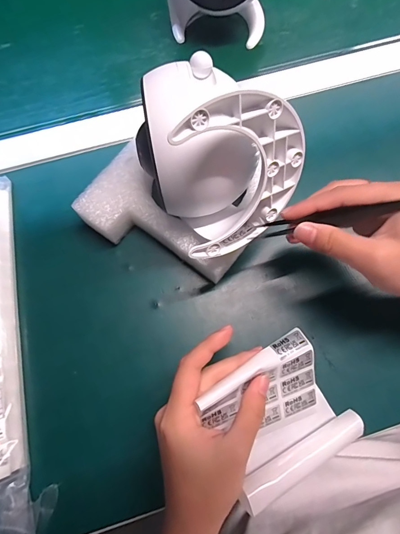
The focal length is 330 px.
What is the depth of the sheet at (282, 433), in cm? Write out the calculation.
Edges: (242, 506), (360, 416)
Real size ≈ 11.9 cm
Apparent size = √((360 - 242)² + (506 - 416)²) = 148 px
Distance = focal length × real size / apparent size = 330 × 11.9 / 148 = 26.5 cm
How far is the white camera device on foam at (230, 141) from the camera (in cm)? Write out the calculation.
Edges: (205, 51), (205, 258)
Real size ≈ 15.5 cm
Apparent size = 258 - 51 = 207 px
Distance = focal length × real size / apparent size = 330 × 15.5 / 207 = 24.7 cm
